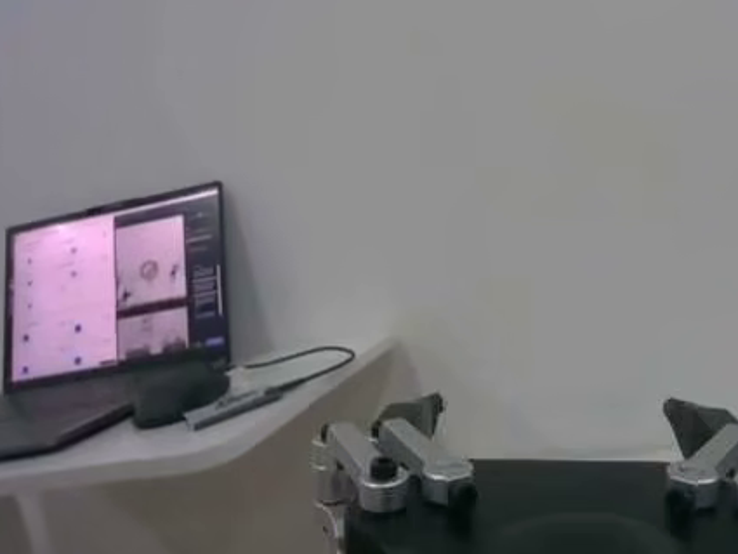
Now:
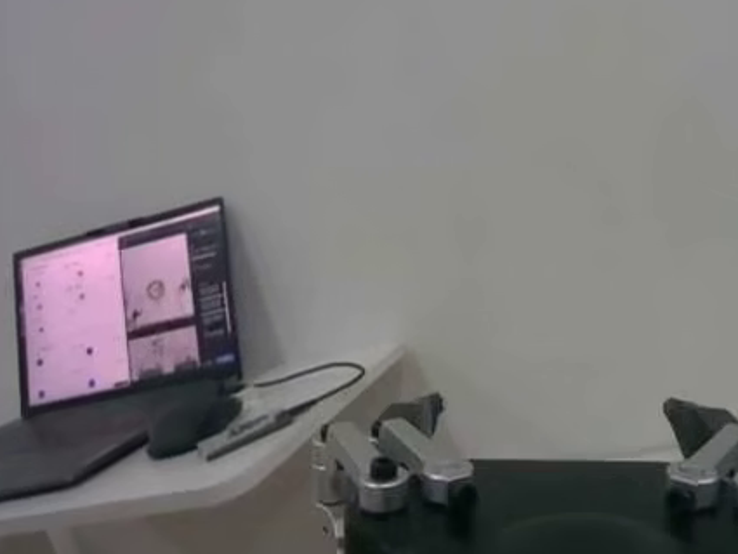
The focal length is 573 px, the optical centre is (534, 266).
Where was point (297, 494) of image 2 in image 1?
[279, 483]
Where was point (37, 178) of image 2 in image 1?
[36, 154]
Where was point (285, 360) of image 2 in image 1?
[275, 345]
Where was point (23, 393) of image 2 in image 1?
[6, 368]
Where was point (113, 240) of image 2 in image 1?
[109, 219]
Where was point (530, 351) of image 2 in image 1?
[520, 346]
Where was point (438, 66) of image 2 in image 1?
[443, 62]
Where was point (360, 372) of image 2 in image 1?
[350, 356]
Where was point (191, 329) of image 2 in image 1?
[182, 310]
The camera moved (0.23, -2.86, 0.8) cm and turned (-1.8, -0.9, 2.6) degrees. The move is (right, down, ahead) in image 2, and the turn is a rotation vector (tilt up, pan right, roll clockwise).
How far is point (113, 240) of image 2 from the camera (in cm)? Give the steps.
Match in image 1: (109, 219)
Lens distortion: small
Without the rotation = (109, 219) rotated by (1.8, 0.9, -2.6) degrees = (120, 220)
Shift in y = 220 - 240 = -20 px
Pixels from centre = 220 - 266 = -46 px
Depth = (focal length × move down - pixels from centre × move ahead) / shift = (573 × (-2.86) - (-46) × 0.8) / (-20) = (-1638.78 - (-36.8)) / (-20) = -1601.98 / (-20) = 80.1 cm
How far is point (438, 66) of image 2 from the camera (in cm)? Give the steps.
Match in image 1: (443, 62)
Lens distortion: small
Without the rotation = (443, 62) rotated by (1.8, 0.9, -2.6) degrees = (442, 46)
Shift in y = 46 - 66 = -20 px
Pixels from centre = 46 - 266 = -220 px
Depth = (focal length × move down - pixels from centre × move ahead) / shift = (573 × (-2.86) - (-220) × 0.8) / (-20) = (-1638.78 - (-176)) / (-20) = -1462.78 / (-20) = 73.1 cm
